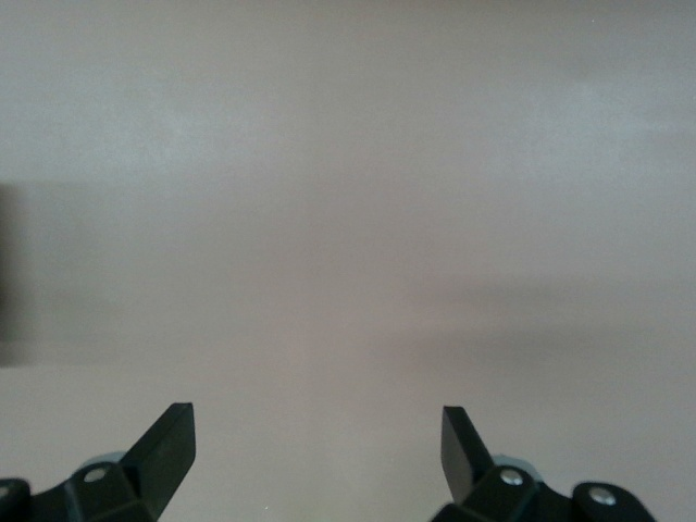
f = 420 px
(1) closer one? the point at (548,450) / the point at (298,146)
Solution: the point at (298,146)
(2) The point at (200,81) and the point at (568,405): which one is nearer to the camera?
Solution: the point at (200,81)
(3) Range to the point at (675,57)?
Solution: ~0.547 m
